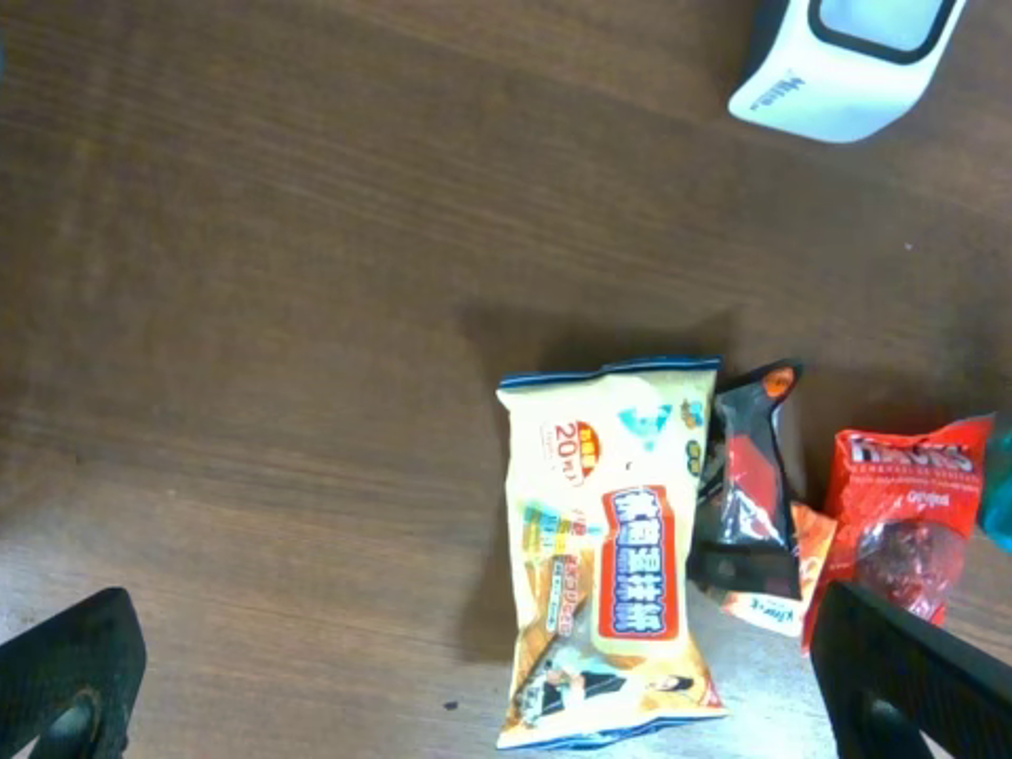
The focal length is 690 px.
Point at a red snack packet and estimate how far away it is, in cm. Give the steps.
Location: (905, 496)
Opposite edges: (837, 523), (964, 545)
Apparent size = √((964 − 837)² + (545 − 523)²) = 129 px
Real size ≈ 7.6 cm
Distance from the camera = focal length × real size / apparent size = 690 × 7.6 / 129 = 40.7 cm
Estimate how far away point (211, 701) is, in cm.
39.2
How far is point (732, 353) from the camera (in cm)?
41.8
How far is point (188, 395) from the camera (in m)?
0.377
